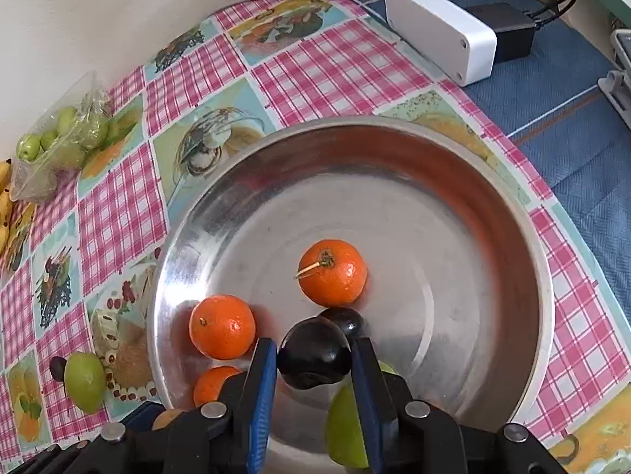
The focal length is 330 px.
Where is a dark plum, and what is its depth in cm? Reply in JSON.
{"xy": [315, 360], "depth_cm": 11.6}
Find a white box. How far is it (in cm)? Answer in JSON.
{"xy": [441, 30], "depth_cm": 18.3}
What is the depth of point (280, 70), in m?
0.263
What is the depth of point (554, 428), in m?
0.129
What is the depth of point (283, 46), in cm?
27.2
